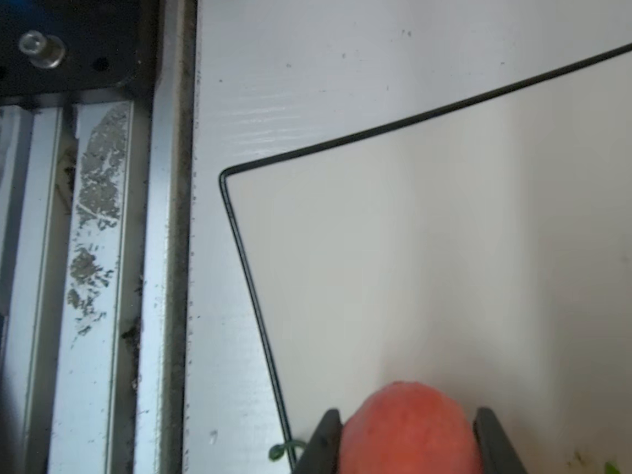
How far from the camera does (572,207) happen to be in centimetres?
11.9

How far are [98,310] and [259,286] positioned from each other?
6.7 cm

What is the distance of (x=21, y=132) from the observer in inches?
7.22

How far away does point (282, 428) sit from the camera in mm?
132

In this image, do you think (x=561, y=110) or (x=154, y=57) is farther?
(x=154, y=57)

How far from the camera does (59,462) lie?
160 millimetres

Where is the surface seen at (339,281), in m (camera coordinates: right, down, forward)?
(0.010, 0.015, 0.135)

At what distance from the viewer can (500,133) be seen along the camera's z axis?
5.03 inches

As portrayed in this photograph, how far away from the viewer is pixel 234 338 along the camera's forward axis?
0.153 m

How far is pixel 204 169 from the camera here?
0.168 m

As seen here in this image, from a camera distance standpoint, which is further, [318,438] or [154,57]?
[154,57]

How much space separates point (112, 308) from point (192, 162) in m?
0.060

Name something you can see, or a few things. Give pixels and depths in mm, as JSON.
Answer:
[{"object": "mat", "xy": [554, 241], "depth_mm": 119}, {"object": "red fruit", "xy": [412, 469], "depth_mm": 73}]

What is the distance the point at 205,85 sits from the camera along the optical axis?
0.175 metres

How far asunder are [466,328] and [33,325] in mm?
161

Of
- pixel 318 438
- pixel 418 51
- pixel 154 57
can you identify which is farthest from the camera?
pixel 154 57

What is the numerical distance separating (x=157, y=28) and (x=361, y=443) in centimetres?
17.9

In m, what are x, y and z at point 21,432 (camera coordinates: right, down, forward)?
(-0.099, 0.064, 0.165)
